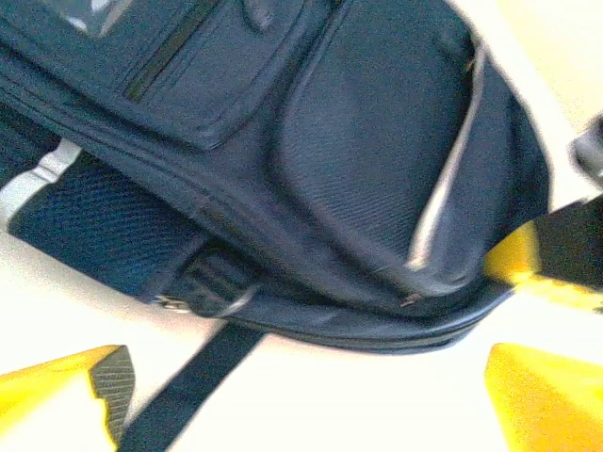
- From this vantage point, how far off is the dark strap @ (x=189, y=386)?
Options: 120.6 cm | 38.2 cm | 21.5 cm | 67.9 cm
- 21.5 cm
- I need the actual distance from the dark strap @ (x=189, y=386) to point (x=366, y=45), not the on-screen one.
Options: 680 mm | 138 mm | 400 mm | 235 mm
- 235 mm
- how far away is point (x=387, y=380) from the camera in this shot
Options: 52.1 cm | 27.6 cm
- 27.6 cm
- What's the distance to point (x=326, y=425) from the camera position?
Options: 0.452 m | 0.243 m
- 0.243 m
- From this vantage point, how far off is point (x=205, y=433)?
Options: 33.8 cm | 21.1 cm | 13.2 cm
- 21.1 cm
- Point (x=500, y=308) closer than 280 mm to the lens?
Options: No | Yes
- No
